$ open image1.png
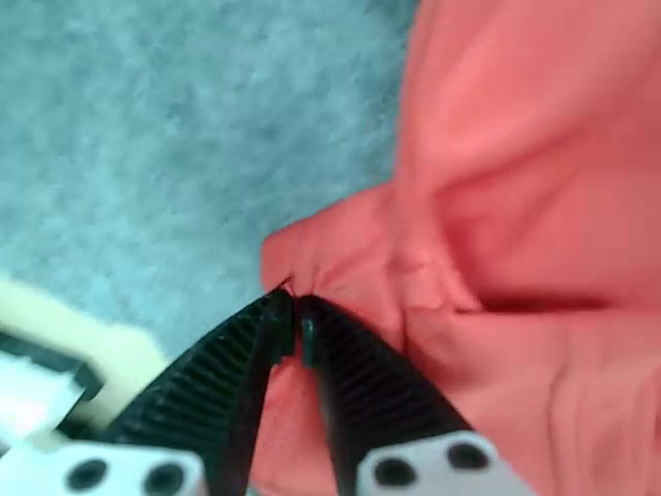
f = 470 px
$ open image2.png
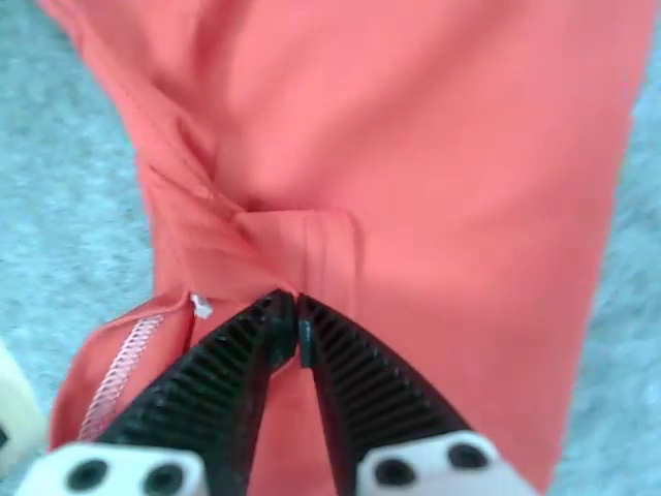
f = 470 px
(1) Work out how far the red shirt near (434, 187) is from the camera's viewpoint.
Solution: 133 mm
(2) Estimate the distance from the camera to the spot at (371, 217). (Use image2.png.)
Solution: 139 mm
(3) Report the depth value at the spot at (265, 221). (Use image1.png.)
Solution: 108 mm
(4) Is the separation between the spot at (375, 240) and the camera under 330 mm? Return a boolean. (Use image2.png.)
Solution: True
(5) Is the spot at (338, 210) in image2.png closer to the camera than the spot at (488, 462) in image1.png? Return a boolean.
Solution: False
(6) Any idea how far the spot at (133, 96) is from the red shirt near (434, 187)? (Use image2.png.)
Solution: 86 mm
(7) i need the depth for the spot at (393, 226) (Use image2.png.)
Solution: 139 mm
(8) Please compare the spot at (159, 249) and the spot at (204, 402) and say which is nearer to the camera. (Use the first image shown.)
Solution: The spot at (204, 402)
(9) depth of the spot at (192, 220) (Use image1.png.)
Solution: 111 mm
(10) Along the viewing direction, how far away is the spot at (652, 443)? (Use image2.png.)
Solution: 187 mm
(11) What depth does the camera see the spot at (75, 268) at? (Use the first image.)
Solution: 127 mm
